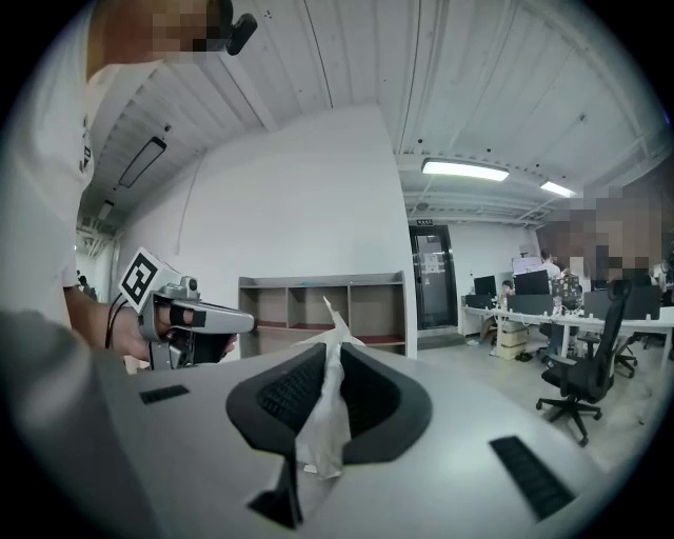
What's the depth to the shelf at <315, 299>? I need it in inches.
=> 34.4 in
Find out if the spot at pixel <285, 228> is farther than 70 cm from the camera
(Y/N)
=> Y
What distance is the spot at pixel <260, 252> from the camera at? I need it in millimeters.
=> 970 mm
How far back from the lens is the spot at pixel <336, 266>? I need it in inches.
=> 34.9 in
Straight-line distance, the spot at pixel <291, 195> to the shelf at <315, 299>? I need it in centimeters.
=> 71.1 cm
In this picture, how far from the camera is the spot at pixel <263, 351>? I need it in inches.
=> 34.1 in
